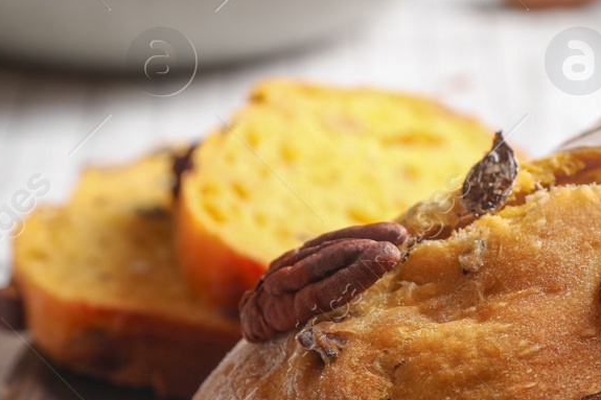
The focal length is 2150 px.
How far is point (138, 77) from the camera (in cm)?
70.0
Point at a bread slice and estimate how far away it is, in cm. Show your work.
Pixel: (311, 175)
Endpoints: (175, 232), (468, 118)
Span in pixels = √((468 − 175)² + (232 − 118)²) = 314 px
Real span ≈ 7.5 cm
Depth = focal length × real span / span in pixels = 2150 × 7.5 / 314 = 51.4 cm
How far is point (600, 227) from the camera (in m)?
0.389
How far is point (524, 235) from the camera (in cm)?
38.8
